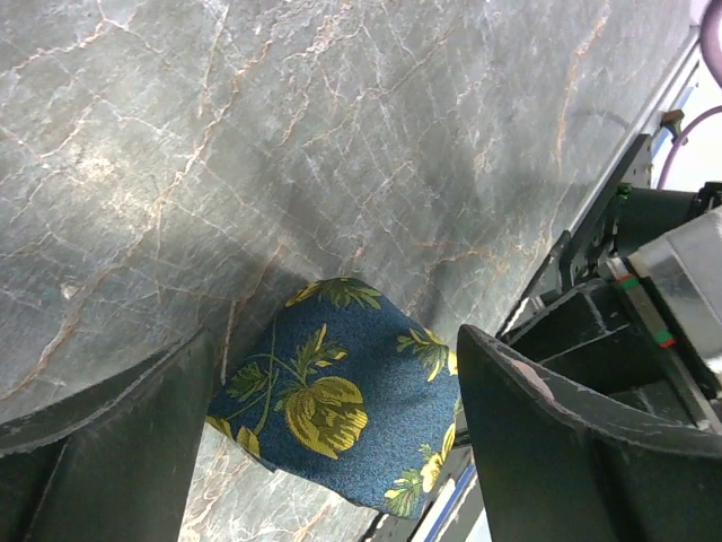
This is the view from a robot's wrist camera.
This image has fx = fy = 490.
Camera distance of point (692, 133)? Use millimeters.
about 604 millimeters
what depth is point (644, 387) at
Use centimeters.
about 18.1 centimeters
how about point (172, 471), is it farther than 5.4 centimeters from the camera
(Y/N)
Y
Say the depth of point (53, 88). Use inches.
about 4.8 inches
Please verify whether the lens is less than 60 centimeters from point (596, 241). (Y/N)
Y
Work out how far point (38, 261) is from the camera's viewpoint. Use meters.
about 0.127 meters
